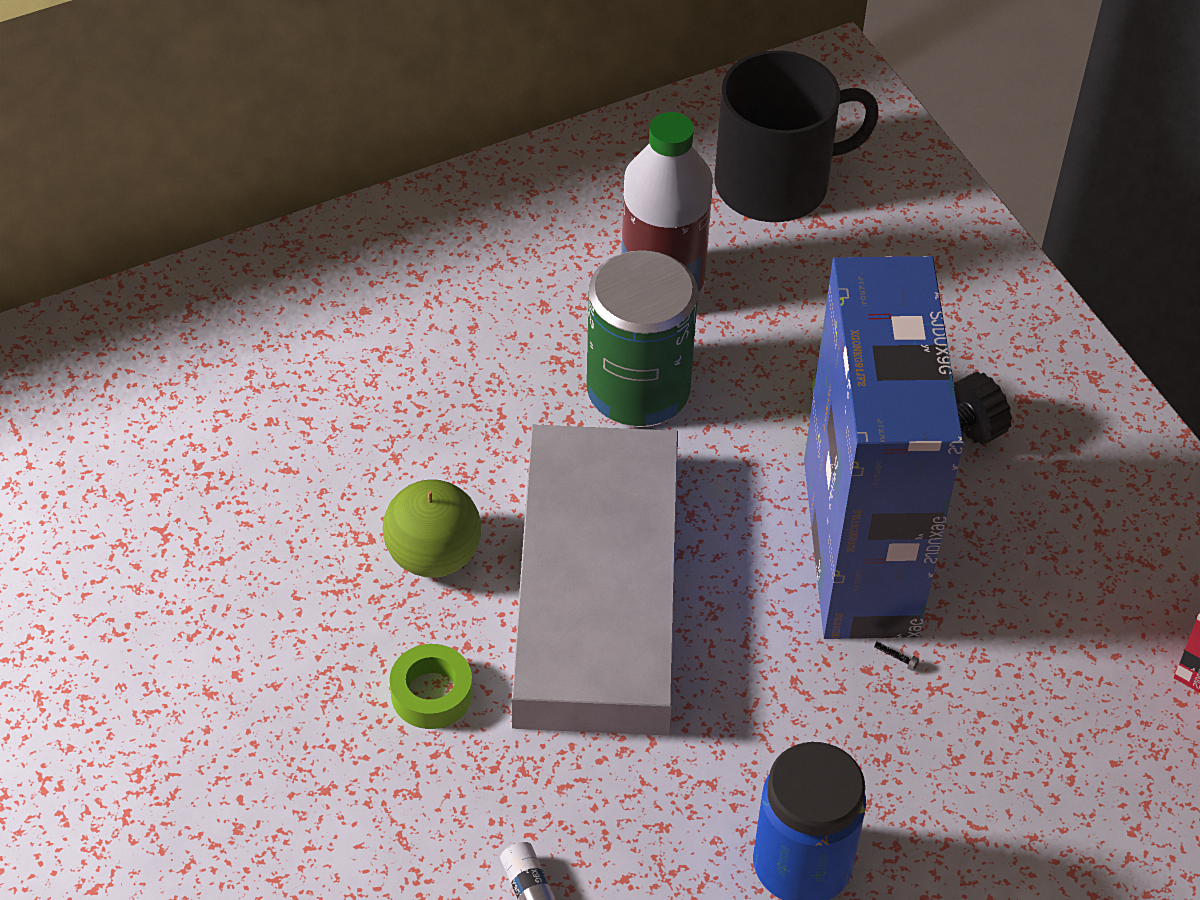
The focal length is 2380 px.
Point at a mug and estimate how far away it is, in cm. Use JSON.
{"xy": [781, 159], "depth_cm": 174.4}
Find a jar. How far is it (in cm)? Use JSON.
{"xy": [809, 822], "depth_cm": 137.1}
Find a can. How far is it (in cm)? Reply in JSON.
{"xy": [641, 337], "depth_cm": 159.3}
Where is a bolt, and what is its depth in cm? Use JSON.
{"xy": [898, 655], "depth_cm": 155.5}
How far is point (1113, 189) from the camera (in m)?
2.19
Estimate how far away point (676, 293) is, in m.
1.60
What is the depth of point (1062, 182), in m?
2.27
